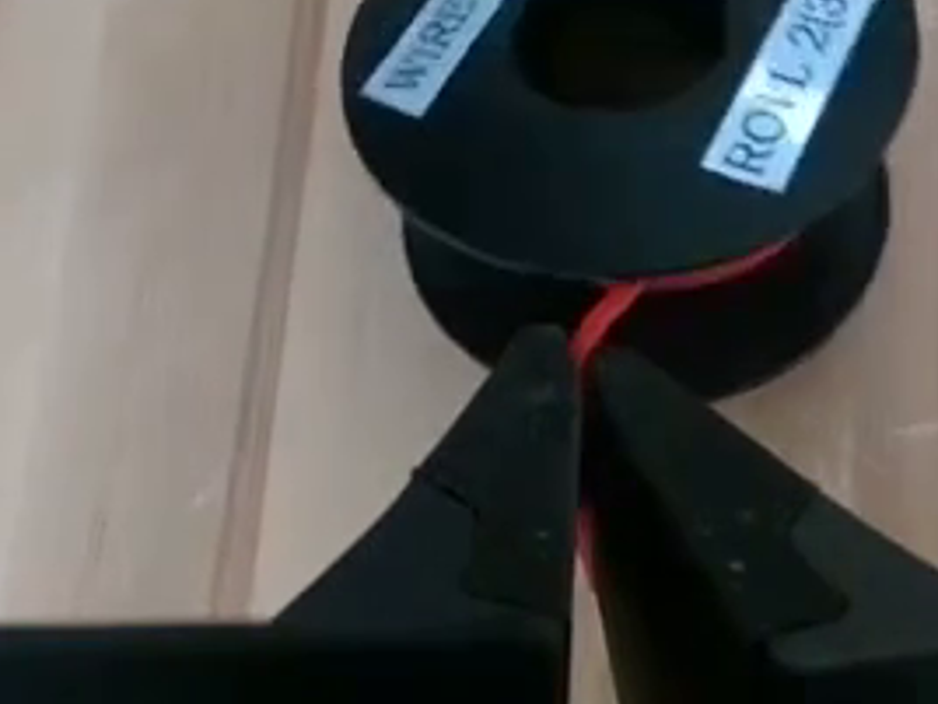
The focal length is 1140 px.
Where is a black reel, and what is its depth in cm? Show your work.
Position in the image: (635, 40)
Edges: (346, 68), (881, 154)
Size in pixels = √((881 − 346)² + (154 − 68)²) = 542 px
True size ≈ 6.3 cm
Depth = focal length × true size ÷ size in pixels = 1140 × 6.3 ÷ 542 = 13.3 cm
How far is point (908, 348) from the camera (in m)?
0.159
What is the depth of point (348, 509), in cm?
17.4
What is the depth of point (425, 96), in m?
0.134
